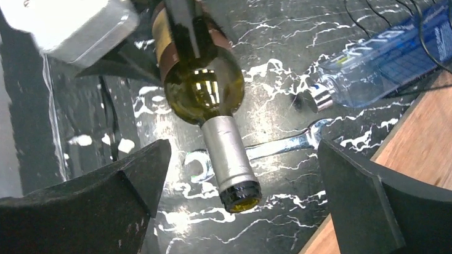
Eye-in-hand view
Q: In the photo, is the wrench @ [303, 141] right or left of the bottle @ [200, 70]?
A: Right
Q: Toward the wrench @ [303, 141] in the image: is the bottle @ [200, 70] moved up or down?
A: Down
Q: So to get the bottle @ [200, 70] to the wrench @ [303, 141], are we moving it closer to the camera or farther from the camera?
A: Farther
